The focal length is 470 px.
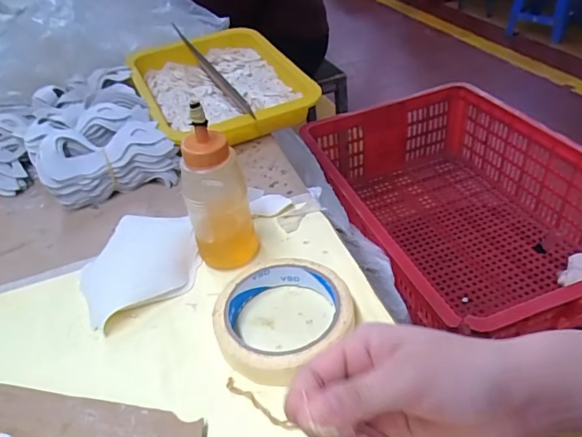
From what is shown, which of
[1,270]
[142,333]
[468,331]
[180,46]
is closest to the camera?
[142,333]

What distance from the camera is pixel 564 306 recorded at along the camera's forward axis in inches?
23.44

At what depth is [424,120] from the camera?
1086 mm

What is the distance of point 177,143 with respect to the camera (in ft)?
1.65

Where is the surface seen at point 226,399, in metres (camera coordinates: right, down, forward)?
(-0.042, 0.118, 0.308)

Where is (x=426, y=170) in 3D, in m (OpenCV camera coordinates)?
(0.322, -0.113, 1.126)

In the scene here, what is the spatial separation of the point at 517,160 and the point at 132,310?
85.5 centimetres

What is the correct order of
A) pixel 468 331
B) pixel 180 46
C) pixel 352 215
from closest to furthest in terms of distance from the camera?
pixel 468 331 → pixel 180 46 → pixel 352 215

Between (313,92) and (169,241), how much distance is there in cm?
26.1

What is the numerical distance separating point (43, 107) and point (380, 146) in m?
0.72

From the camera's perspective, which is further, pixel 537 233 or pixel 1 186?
pixel 537 233

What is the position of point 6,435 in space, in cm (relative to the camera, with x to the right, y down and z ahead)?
(-17.5, 13.3, 29.1)

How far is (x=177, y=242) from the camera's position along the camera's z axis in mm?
417

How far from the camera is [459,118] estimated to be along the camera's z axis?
43.30 inches

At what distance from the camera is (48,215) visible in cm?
48.4

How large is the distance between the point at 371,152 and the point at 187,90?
570mm

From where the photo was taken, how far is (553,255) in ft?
2.86

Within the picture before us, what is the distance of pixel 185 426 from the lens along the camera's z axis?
0.29 m

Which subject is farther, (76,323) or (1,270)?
(1,270)

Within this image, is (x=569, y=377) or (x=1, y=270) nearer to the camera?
(x=569, y=377)

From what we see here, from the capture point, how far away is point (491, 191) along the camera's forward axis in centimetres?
103.2

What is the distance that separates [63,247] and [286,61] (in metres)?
0.36

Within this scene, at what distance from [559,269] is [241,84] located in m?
0.64
